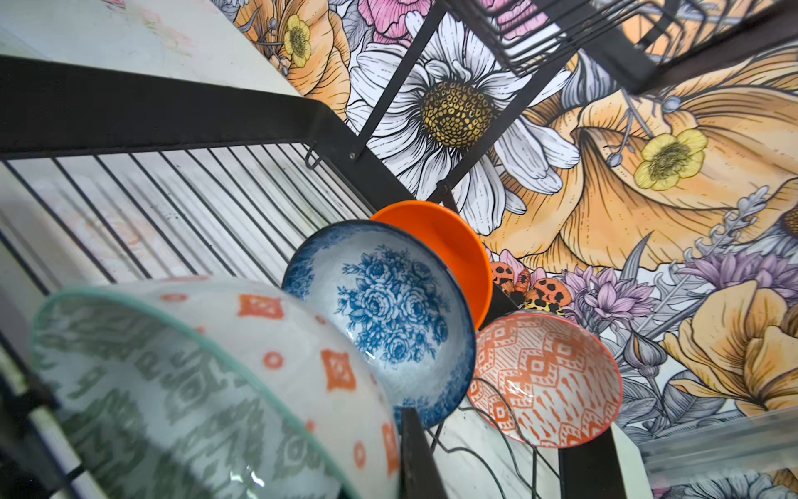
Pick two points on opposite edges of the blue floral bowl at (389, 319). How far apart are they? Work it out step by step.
True span ≈ 10.3 cm
Edge pixels: (320, 229), (469, 387)
Span in the image = √((469 - 320)² + (387 - 229)²) = 217 px
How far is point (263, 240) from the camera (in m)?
0.229
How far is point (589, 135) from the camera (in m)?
0.339
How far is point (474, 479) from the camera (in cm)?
20.1
